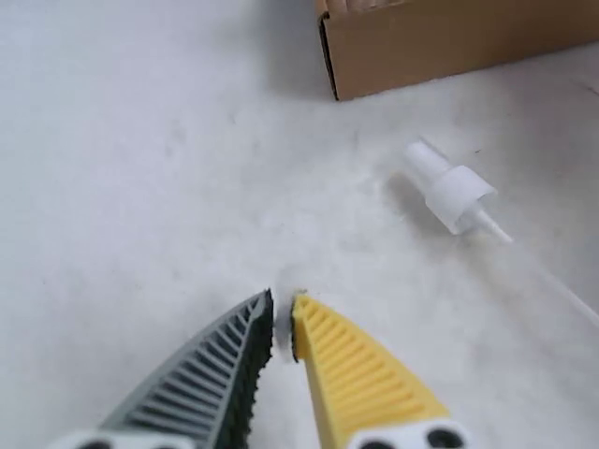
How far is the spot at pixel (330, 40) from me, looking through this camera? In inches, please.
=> 8.2 in
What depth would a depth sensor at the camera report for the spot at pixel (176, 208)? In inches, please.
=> 8.7 in
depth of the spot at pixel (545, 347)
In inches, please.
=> 6.3 in
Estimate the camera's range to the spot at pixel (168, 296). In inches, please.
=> 7.9 in
